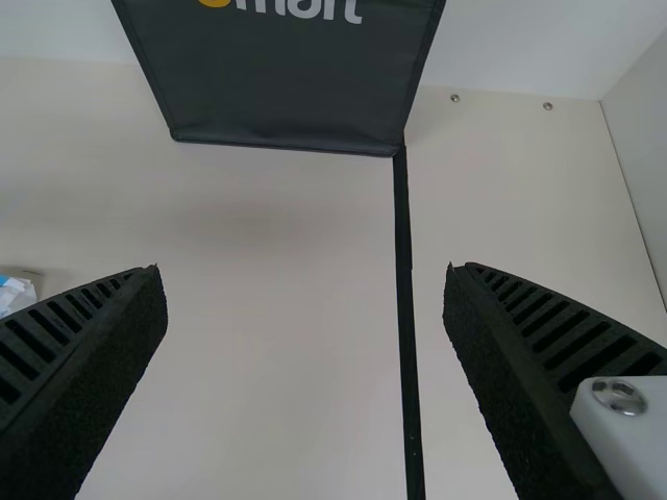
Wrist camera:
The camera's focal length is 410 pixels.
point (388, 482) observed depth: 0.383 meters
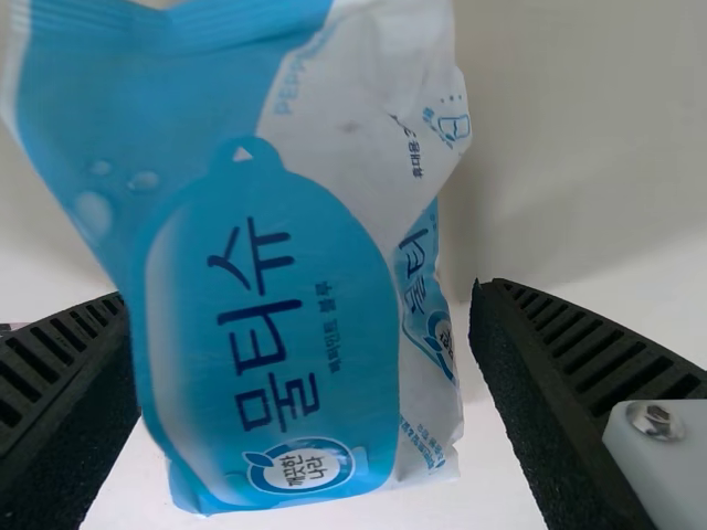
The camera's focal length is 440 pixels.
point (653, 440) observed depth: 0.058 meters
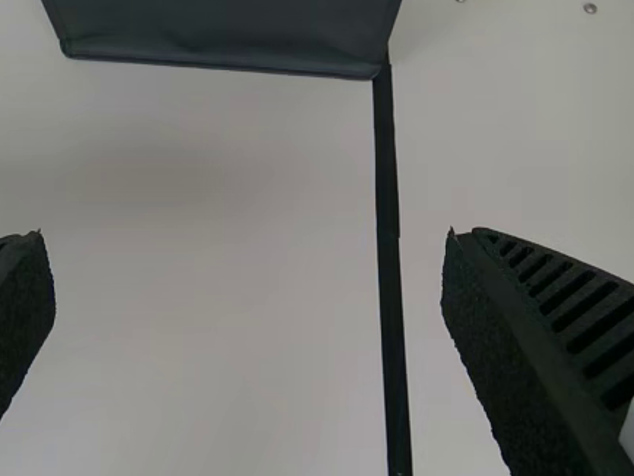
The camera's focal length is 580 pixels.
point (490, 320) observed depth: 0.094 meters
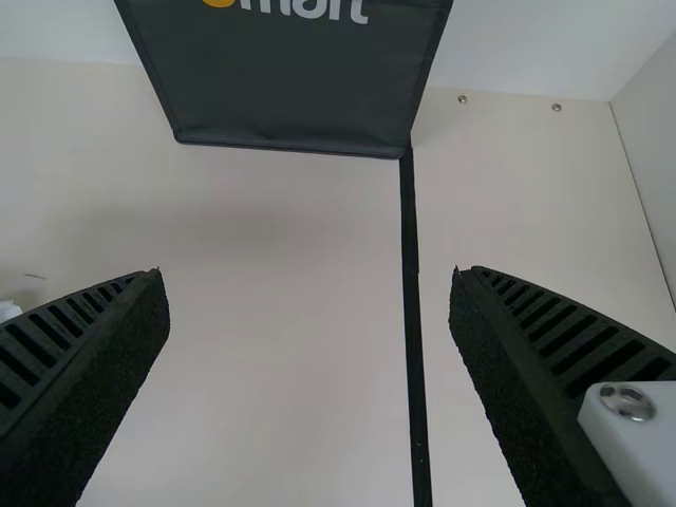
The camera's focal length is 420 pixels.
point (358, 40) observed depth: 0.391 meters
